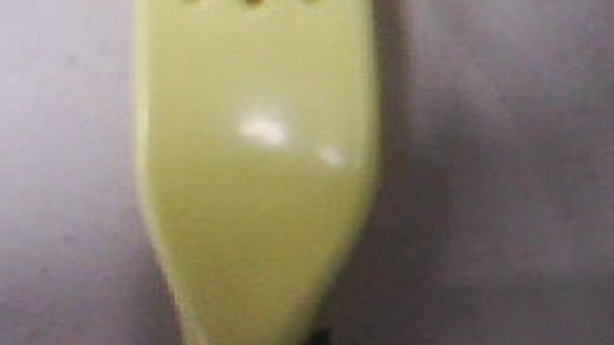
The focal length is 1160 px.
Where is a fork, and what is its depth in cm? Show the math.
Location: (256, 74)
Endpoints: (152, 238), (355, 238)
Apparent size = 355 − 152 = 203 px
Actual size ≈ 2.0 cm
Depth = focal length × actual size / apparent size = 1160 × 2.0 / 203 = 11.4 cm
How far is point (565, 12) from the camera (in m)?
0.12
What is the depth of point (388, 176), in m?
0.12
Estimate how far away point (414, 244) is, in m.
0.12
